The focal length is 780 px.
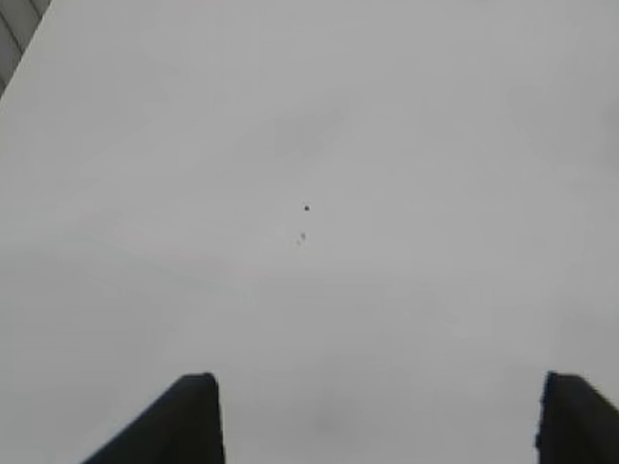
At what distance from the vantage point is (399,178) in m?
0.468

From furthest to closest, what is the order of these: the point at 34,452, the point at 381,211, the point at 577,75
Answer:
the point at 577,75 > the point at 381,211 > the point at 34,452

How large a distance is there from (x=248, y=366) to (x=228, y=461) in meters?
0.049

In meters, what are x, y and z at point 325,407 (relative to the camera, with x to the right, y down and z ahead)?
(0.008, 0.086, 0.384)

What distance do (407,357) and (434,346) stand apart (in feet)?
0.050

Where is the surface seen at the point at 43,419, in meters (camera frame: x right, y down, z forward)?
(-0.130, 0.092, 0.400)

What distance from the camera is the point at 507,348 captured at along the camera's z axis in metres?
0.391

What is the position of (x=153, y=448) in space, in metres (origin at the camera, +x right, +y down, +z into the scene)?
(-0.019, 0.026, 0.097)

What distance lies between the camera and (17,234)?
47.5cm

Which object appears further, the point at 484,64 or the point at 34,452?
the point at 484,64

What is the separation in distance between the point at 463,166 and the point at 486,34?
12.7 cm

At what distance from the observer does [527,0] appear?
0.562 meters

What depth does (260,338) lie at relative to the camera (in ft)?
1.349

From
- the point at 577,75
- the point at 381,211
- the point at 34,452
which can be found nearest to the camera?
the point at 34,452

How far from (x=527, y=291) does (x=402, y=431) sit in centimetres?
10.3

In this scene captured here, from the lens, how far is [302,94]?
523 mm

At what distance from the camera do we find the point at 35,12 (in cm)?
72.8

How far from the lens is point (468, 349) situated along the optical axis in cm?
39.3

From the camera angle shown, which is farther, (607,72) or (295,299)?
(607,72)

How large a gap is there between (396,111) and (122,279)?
19.9 centimetres

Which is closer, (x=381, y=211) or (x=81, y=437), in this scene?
(x=81, y=437)

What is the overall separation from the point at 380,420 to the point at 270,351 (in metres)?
0.068

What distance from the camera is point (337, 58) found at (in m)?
0.543
